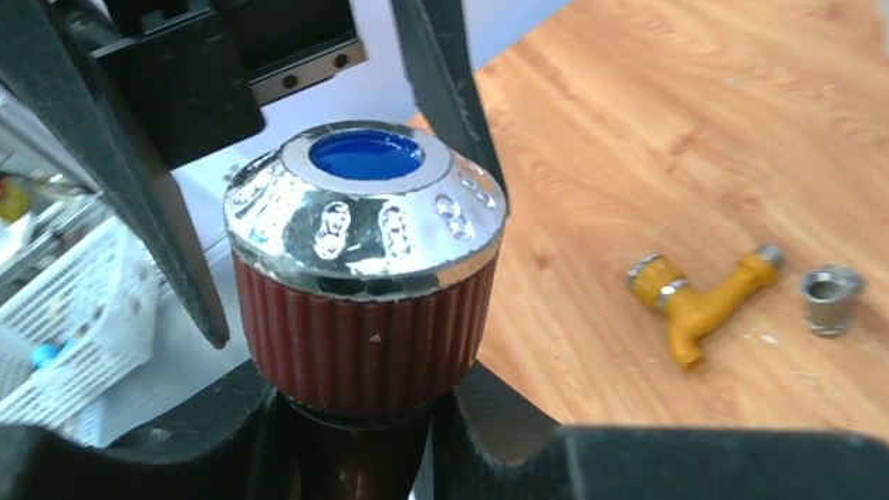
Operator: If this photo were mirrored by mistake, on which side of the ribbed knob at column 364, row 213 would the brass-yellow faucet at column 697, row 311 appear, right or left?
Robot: left
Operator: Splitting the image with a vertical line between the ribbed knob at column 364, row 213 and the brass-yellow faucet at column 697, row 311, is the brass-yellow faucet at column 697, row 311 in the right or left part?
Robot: right
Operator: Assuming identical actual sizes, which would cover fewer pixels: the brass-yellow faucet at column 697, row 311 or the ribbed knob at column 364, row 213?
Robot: the brass-yellow faucet
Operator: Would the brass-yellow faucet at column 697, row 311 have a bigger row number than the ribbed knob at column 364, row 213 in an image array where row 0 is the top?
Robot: yes
